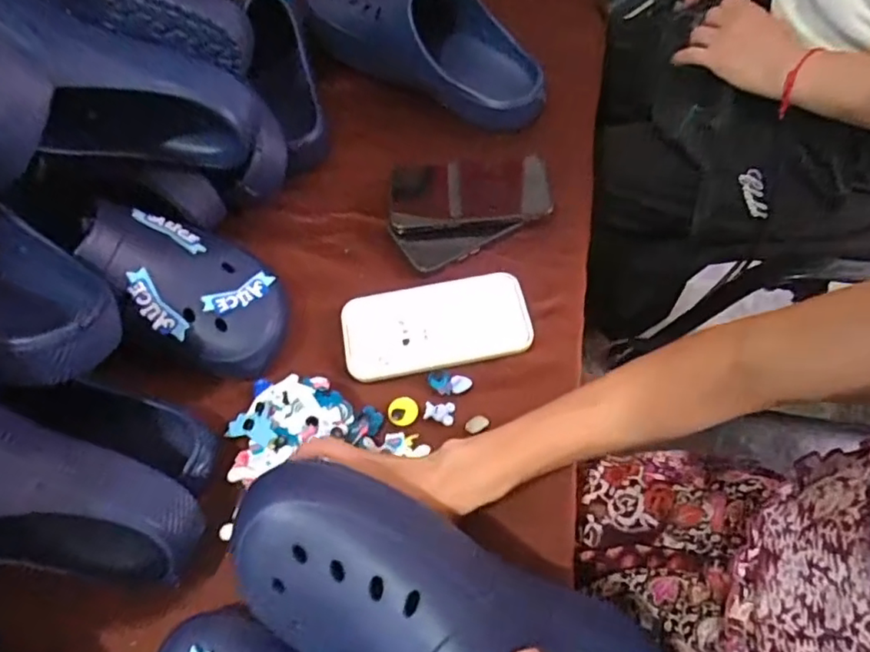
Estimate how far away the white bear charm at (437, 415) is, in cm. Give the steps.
Opposite edges: (423, 414), (455, 414)
Actual size parallel to the image plane ~ 2.7 cm
Size in pixels = 455 - 423 = 32 px
Focal length ~ 590 px
Distance from the camera = focal length * actual size / size in pixels = 590 * 2.7 / 32 = 49.8 cm
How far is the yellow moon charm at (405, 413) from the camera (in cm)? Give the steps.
Opposite edges: (387, 411), (419, 411)
Actual size parallel to the image plane ~ 2.7 cm
Size in pixels = 419 - 387 = 32 px
Distance from the camera = focal length * actual size / size in pixels = 590 * 2.7 / 32 = 49.8 cm
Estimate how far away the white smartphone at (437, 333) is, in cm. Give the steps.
Opposite edges: (344, 343), (528, 308)
Actual size parallel to the image plane ~ 17.0 cm
Size in pixels = sqrt((528 - 344)**2 + (343 - 308)**2) = 187 px
Distance from the camera = focal length * actual size / size in pixels = 590 * 17.0 / 187 = 53.6 cm
